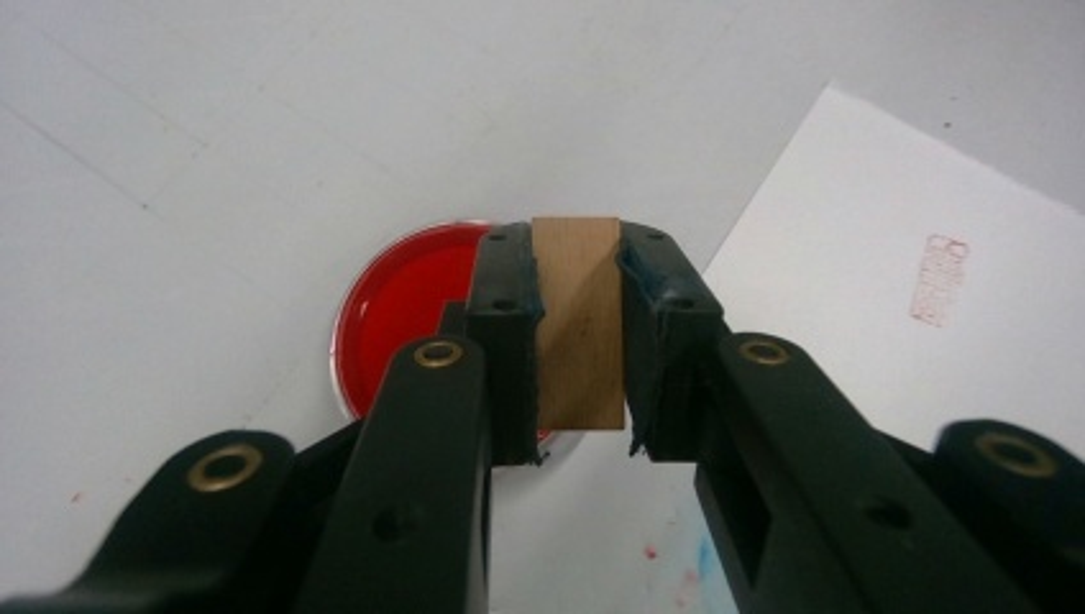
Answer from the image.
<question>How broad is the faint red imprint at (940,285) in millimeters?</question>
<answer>~13mm.</answer>
